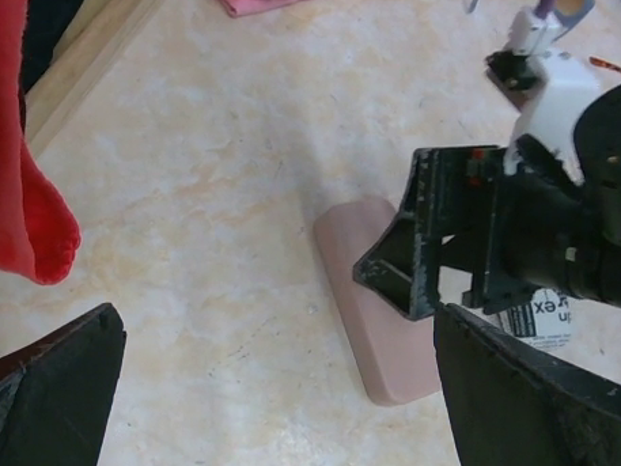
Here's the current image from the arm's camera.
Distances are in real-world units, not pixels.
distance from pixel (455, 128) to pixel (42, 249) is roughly 0.444 meters
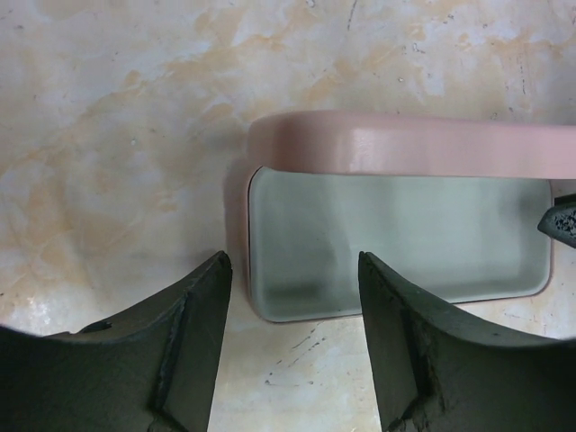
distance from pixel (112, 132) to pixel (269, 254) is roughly 0.082 meters
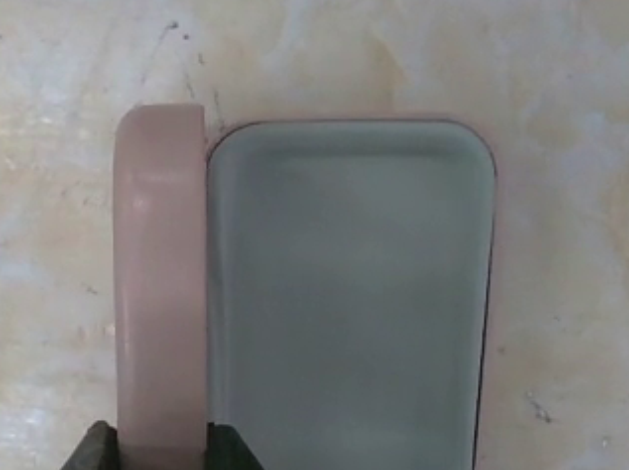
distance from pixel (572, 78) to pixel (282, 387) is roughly 0.105 meters
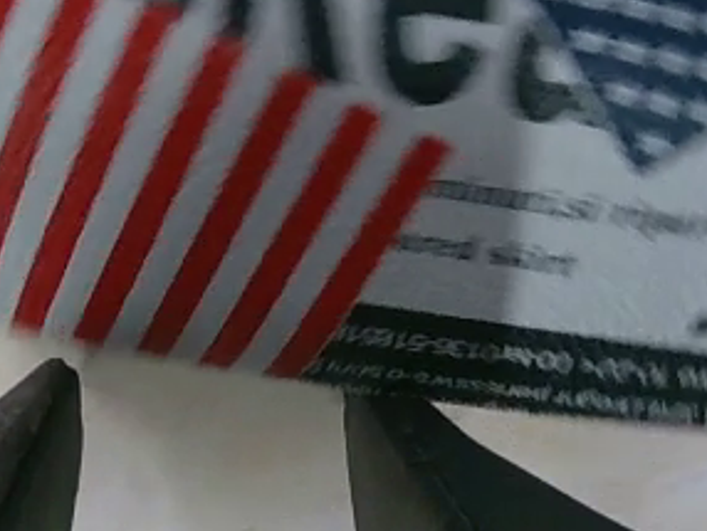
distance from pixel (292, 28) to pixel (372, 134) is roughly 0.014 meters
